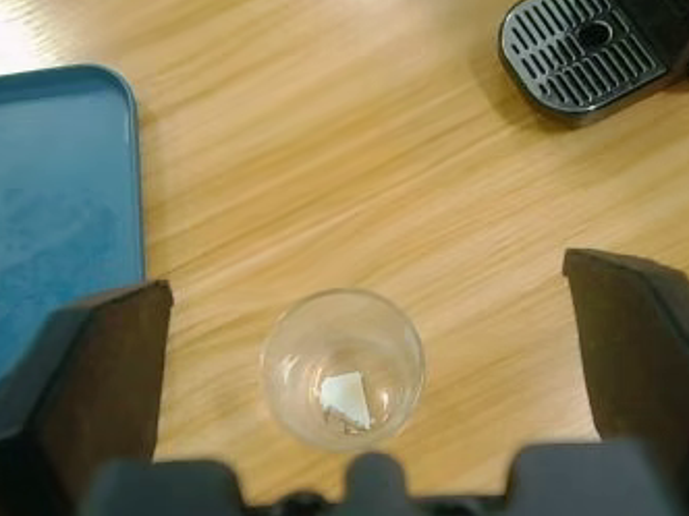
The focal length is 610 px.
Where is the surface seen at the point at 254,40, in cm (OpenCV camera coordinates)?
(-5.8, -14.1, 42.3)

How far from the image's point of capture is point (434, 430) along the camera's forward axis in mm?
327

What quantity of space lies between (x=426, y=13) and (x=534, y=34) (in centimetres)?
7.6

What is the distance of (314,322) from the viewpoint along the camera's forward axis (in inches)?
11.70

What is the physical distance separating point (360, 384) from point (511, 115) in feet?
0.625

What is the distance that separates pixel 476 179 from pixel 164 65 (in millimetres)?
216

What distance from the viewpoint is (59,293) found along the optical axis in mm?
375

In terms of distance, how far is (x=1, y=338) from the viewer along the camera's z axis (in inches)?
14.52

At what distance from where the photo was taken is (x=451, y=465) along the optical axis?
1.051 ft

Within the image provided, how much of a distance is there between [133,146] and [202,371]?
0.489ft

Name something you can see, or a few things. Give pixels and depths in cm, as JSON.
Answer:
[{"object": "tumbler", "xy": [341, 371], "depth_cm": 34.3}]

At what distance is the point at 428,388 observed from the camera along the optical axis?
0.336 metres

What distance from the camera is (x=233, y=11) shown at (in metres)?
0.433

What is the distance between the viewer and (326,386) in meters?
0.340

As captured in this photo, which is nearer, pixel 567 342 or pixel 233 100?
pixel 567 342

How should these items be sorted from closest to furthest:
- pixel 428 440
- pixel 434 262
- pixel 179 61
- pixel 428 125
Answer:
pixel 428 440 → pixel 434 262 → pixel 428 125 → pixel 179 61

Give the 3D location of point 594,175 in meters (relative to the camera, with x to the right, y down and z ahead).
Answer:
(0.149, -0.049, 0.369)

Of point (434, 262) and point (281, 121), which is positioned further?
point (281, 121)
